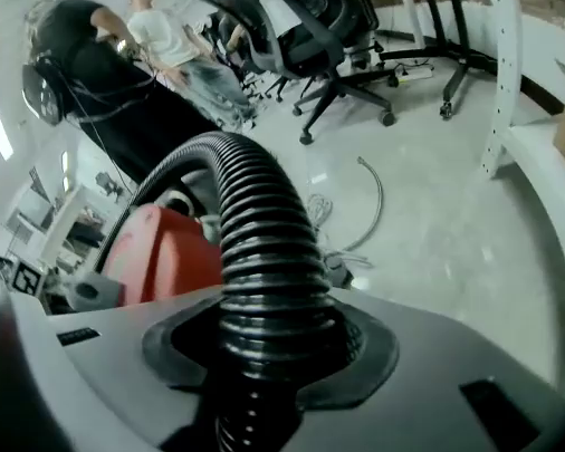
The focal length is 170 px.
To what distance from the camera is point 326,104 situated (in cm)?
71.8

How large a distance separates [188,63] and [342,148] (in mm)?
1331

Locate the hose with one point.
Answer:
(252,220)

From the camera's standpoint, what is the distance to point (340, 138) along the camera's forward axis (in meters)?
0.712

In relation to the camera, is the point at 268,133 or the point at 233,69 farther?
the point at 233,69

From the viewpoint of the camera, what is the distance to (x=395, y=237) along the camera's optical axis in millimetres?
440

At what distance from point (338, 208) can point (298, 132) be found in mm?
617

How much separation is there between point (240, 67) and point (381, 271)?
7.771 feet

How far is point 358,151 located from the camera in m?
0.625

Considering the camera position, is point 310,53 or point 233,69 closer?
point 310,53

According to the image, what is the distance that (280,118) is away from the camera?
1141 mm

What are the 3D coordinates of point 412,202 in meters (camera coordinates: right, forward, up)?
(0.397, 0.449, 0.059)

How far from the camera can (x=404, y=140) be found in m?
0.531

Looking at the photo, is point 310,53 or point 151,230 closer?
point 151,230

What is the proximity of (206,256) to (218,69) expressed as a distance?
5.306 feet

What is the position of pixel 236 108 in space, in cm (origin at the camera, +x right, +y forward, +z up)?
(-41.8, 129.3, 107.8)

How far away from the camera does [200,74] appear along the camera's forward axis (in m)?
0.919

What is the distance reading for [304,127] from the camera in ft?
2.447
